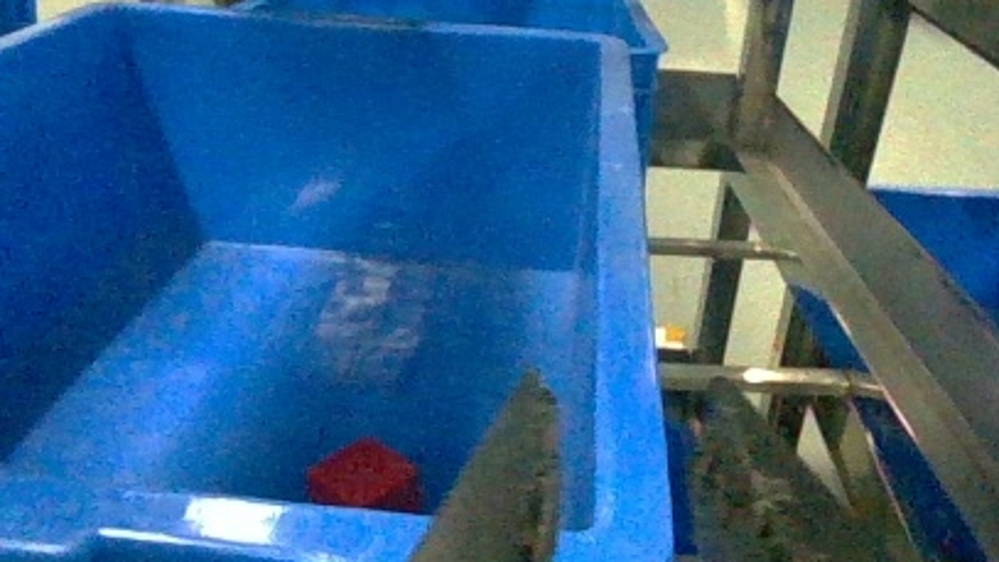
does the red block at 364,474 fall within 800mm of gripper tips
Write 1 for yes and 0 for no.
1
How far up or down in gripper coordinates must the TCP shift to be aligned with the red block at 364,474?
down 251mm
